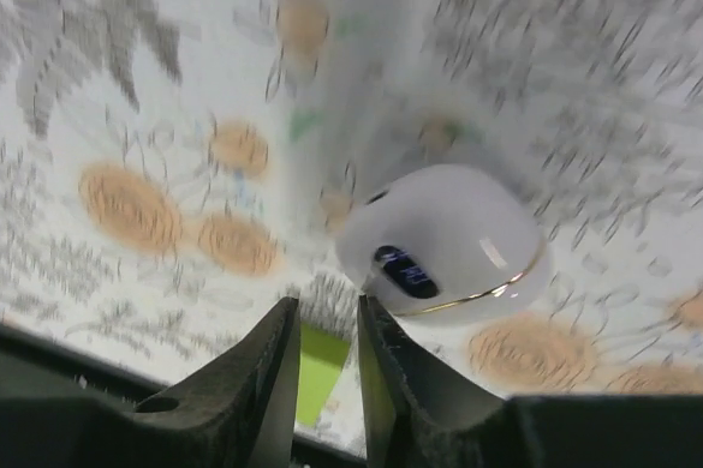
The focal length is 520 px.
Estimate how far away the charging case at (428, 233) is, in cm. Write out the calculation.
Actual span ~ 4.7 cm
Endpoints: (383, 188), (509, 314)
Span in pixels = sqrt((509 - 383)**2 + (314 - 188)**2) = 178 px
Distance = focal length * actual span / span in pixels = 520 * 4.7 / 178 = 13.7 cm
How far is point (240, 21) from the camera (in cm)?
12.7
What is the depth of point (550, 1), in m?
0.105
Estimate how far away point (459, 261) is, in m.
0.128
